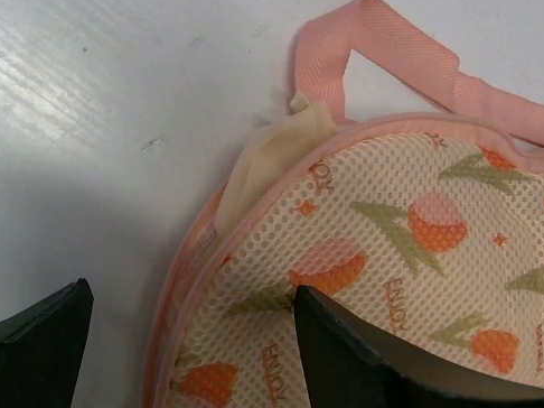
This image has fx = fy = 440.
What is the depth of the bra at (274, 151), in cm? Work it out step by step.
Physical size ≈ 5.6 cm
Opposite edges: (219, 203), (326, 104)
Size in the image = √((326 - 219)² + (203 - 104)²) = 146 px
Depth = focal length × physical size / size in the image = 440 × 5.6 / 146 = 16.9 cm
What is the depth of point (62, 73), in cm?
14.4
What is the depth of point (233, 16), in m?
0.162
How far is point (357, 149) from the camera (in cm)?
15.4
